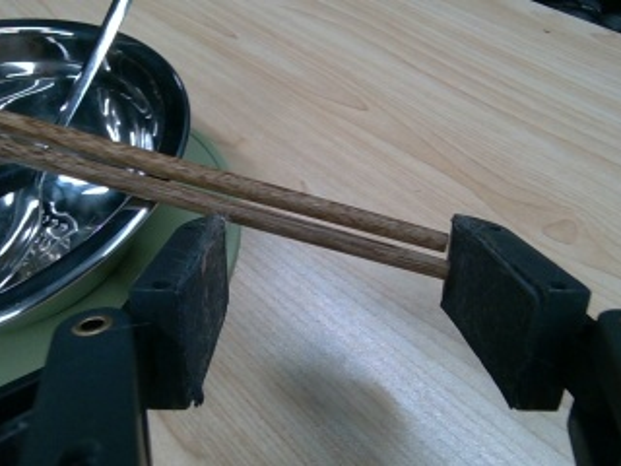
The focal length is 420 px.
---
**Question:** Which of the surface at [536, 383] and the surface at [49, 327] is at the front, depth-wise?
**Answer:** surface at [536, 383]

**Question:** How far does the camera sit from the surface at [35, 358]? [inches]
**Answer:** 5.0

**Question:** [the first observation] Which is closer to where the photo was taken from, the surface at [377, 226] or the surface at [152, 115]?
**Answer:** surface at [377, 226]

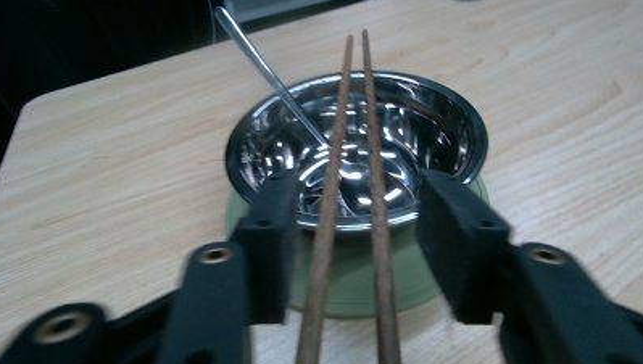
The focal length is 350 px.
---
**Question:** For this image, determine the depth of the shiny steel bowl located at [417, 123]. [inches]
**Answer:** 8.4

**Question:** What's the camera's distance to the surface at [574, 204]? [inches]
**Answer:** 7.8

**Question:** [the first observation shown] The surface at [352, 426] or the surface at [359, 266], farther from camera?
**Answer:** surface at [359, 266]

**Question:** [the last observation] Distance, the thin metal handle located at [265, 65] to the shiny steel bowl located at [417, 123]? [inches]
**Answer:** 4.1

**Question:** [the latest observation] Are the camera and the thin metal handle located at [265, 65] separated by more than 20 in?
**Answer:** No

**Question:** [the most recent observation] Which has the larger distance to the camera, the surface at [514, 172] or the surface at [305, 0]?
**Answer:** surface at [305, 0]

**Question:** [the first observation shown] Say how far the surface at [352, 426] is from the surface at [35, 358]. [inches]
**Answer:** 3.9

